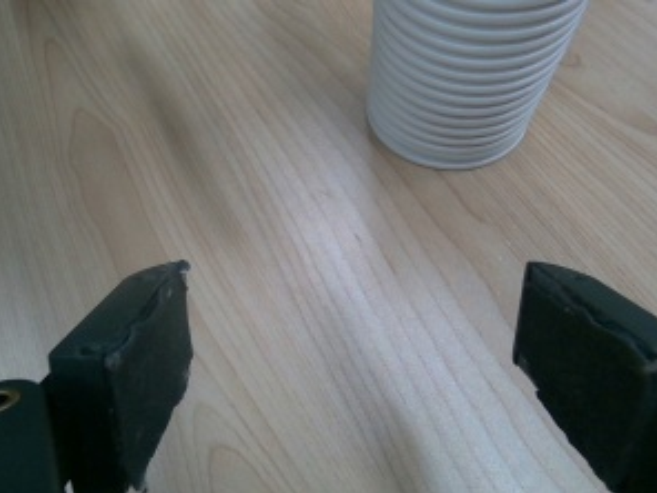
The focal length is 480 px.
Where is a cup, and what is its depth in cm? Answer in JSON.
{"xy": [467, 54], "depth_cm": 15.4}
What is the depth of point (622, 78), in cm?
22.5
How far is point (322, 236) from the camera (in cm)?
19.5
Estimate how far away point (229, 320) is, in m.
0.180
